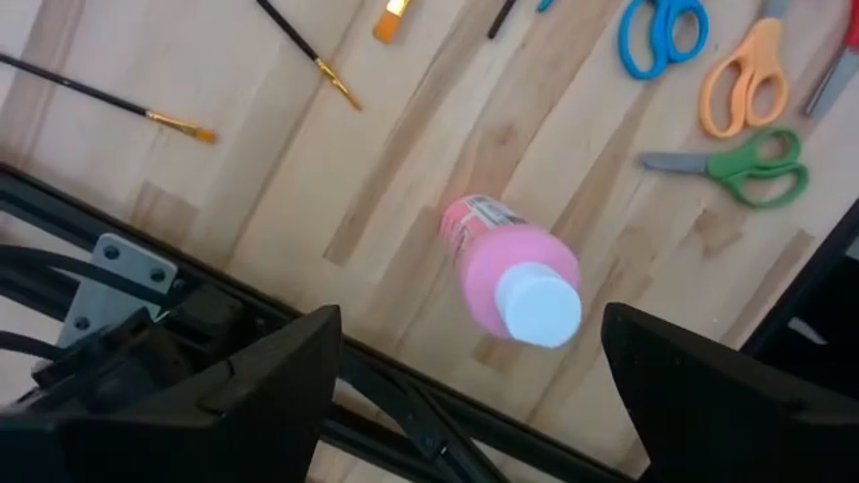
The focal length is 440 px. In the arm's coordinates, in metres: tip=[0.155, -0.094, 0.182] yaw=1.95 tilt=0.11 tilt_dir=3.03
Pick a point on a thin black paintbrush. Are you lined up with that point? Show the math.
Thin black paintbrush: pixel (185, 128)
Where the gripper would land: (433, 202)
Offset right in the picture ≈ -0.162 m
Offset up in the picture ≈ 0.052 m
Picture right, in the arm's axes = (cos(yaw), sin(yaw)) = (cos(1.95), sin(1.95)) = (-0.370, 0.929)
Picture up, in the arm's axes = (-sin(yaw), cos(yaw)) = (-0.929, -0.370)
Move = offset right · picture right + offset up · picture up = -0.162 · (-0.370, 0.929) + 0.052 · (-0.929, -0.370) = (0.012, -0.170) m
New position = tip + move = (0.155, -0.094) + (0.012, -0.170) = (0.167, -0.264) m
Distance to move = √(0.012² + (-0.170)²) = 0.170 m
Lined up (within 0.02 m)? 0.170 ≥ 0.02, so no
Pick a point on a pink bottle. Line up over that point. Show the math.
Pink bottle: pixel (517, 263)
Where the gripper would land: (433, 202)
Offset right in the picture ≈ 0.024 m
Offset up in the picture ≈ -0.001 m
Picture right, in the arm's axes = (cos(yaw), sin(yaw)) = (cos(1.95), sin(1.95)) = (-0.370, 0.929)
Picture up, in the arm's axes = (-sin(yaw), cos(yaw)) = (-0.929, -0.370)
Move = offset right · picture right + offset up · picture up = 0.024 · (-0.370, 0.929) + (-0.001) · (-0.929, -0.370) = (-0.008, 0.023) m
New position = tip + move = (0.155, -0.094) + (-0.008, 0.023) = (0.147, -0.071) m
Distance to move = √((-0.008)² + 0.023²) = 0.024 m
Lined up to begin with (within 0.02 m)? 0.024 ≥ 0.02, so no
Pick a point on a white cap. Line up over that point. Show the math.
White cap: pixel (538, 302)
Where the gripper would land: (433, 202)
Offset right in the picture ≈ 0.027 m
Offset up in the picture ≈ -0.010 m
Picture right, in the arm's axes = (cos(yaw), sin(yaw)) = (cos(1.95), sin(1.95)) = (-0.370, 0.929)
Picture up, in the arm's axes = (-sin(yaw), cos(yaw)) = (-0.929, -0.370)
Move = offset right · picture right + offset up · picture up = 0.027 · (-0.370, 0.929) + (-0.010) · (-0.929, -0.370) = (-0.001, 0.029) m
New position = tip + move = (0.155, -0.094) + (-0.001, 0.029) = (0.154, -0.065) m
Distance to move = √((-0.001)² + 0.029²) = 0.029 m
Lined up to begin with (within 0.02 m)? 0.029 ≥ 0.02, so no
